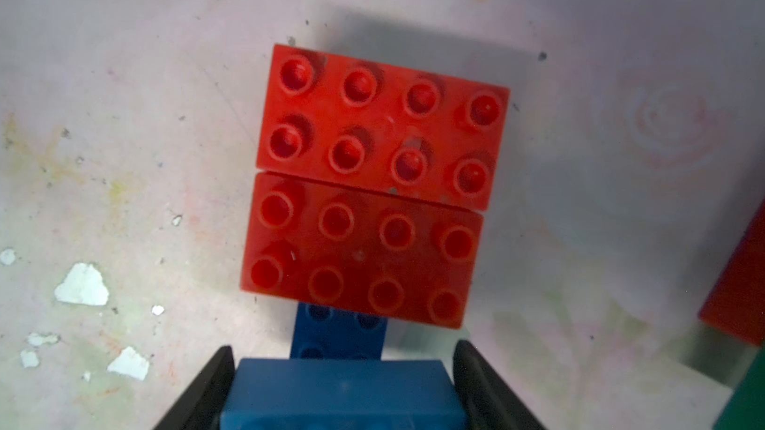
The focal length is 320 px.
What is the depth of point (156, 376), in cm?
13.1
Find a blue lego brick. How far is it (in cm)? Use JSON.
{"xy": [298, 403], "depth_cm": 8.0}
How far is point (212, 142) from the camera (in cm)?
12.4
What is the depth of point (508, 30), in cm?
12.0
